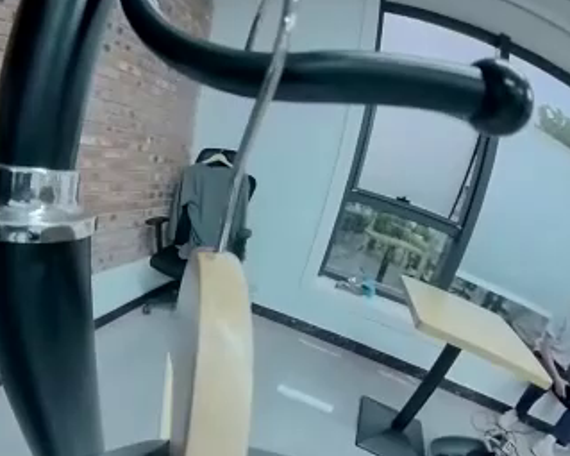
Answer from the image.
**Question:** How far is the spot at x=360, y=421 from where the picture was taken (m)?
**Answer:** Estimated at 1.25 meters.

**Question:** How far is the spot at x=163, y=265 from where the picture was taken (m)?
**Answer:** Estimated at 1.55 meters.

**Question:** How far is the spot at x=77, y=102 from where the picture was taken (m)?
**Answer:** Estimated at 0.07 meters.

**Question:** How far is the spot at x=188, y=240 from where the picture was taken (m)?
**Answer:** Estimated at 1.86 meters.

